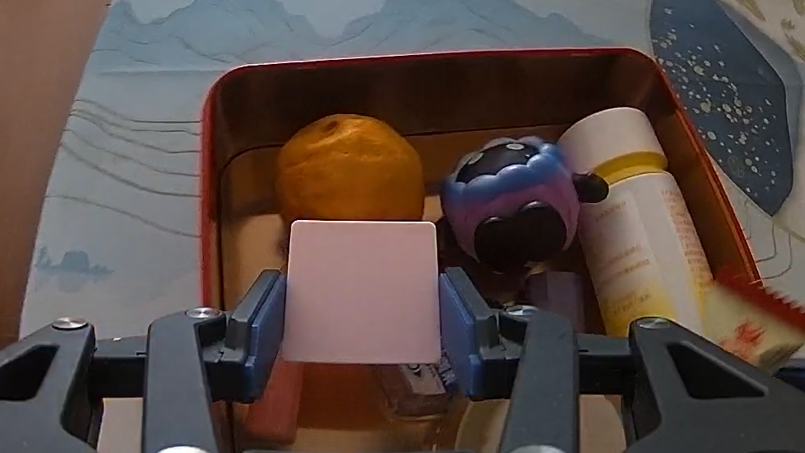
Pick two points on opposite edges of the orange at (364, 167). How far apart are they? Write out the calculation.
True span ≈ 4.9 cm
Endpoints: (277, 169), (421, 166)
Apparent span = sqrt((421 - 277)^2 + (169 - 166)^2) = 144 px
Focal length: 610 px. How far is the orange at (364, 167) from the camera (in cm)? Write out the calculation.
Depth = focal length * true span / apparent span = 610 * 4.9 / 144 = 20.8 cm
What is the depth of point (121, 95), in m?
0.283
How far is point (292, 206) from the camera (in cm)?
20.2
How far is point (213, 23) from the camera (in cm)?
31.4
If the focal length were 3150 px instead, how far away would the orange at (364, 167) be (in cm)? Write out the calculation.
Depth = focal length * true span / apparent span = 3150 * 4.9 / 144 = 107.2 cm
